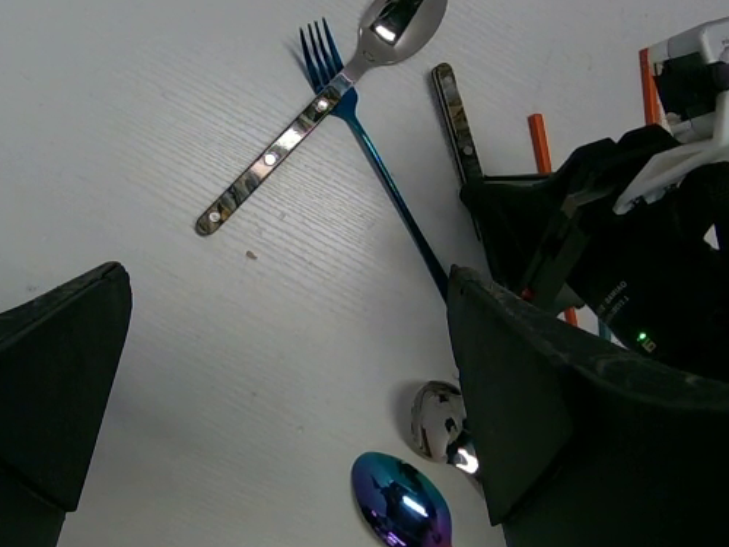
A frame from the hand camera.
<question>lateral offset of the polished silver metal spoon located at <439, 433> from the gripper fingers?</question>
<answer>82 millimetres to the right.</answer>
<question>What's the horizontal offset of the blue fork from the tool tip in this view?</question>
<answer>14 millimetres to the right.</answer>
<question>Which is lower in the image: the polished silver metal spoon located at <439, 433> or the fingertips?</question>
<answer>The polished silver metal spoon located at <439, 433>.</answer>
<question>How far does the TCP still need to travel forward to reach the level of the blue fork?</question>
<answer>212 millimetres.</answer>
